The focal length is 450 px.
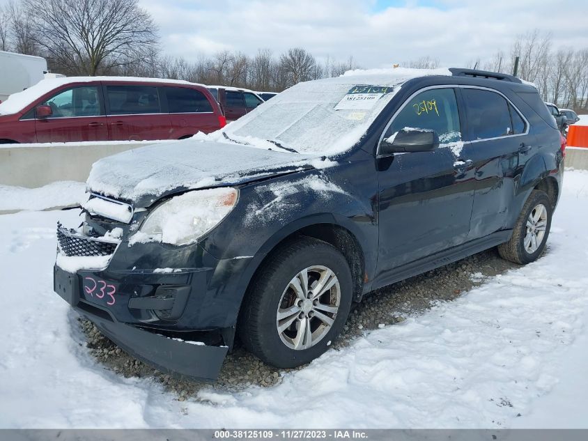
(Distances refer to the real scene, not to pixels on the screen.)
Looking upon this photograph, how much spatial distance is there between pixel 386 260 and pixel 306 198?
2.93 feet

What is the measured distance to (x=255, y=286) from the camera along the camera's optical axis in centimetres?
253

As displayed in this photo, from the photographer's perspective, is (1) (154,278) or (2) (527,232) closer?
(1) (154,278)

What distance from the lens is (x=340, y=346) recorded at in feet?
9.97

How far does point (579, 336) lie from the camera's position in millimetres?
3196

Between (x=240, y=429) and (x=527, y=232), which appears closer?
(x=240, y=429)

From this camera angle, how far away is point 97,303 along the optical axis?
244 centimetres

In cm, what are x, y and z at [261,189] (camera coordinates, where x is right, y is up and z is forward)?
(-18, 17, 251)

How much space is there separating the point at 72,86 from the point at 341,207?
672cm

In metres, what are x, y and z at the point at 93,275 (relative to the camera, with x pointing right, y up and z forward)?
(-1.08, -0.30, 2.43)

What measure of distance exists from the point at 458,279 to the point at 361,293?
1.60 metres

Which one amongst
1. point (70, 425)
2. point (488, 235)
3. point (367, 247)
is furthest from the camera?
point (488, 235)

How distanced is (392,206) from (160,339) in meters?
1.73

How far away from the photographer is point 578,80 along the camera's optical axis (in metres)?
48.0

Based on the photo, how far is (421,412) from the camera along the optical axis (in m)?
2.42

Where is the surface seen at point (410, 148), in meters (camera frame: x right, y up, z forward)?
(0.78, 0.48, 3.00)

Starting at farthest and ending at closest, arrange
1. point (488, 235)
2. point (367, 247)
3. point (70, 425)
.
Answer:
point (488, 235), point (367, 247), point (70, 425)

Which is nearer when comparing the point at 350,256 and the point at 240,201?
the point at 240,201

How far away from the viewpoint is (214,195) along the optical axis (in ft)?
7.90

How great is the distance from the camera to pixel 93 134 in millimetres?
7831

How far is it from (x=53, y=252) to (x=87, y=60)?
3520cm

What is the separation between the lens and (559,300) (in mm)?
3770

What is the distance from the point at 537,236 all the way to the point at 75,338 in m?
4.47
